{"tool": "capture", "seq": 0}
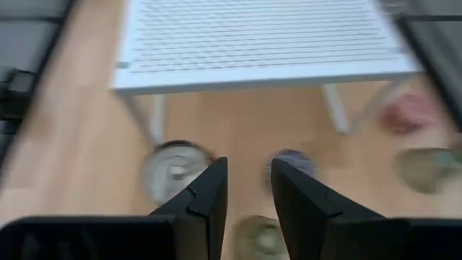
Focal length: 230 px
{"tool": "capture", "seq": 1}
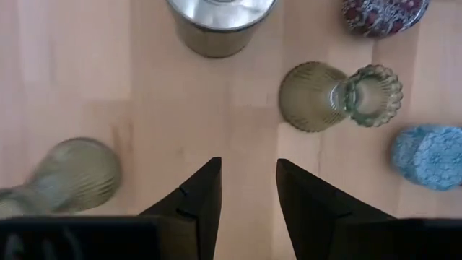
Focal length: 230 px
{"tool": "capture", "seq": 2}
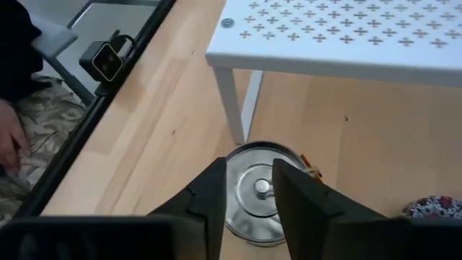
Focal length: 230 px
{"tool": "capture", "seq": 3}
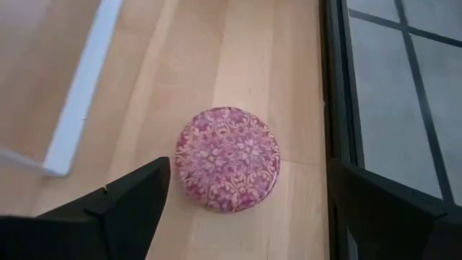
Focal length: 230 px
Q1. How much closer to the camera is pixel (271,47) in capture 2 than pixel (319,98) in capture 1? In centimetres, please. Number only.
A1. 4.0

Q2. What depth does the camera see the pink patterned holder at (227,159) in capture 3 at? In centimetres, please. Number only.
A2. 13.6

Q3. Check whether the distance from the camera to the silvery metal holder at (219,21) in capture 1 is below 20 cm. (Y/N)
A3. Y

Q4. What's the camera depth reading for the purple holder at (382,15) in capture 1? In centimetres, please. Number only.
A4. 18.9

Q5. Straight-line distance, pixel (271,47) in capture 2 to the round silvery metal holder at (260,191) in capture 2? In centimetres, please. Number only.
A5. 9.9

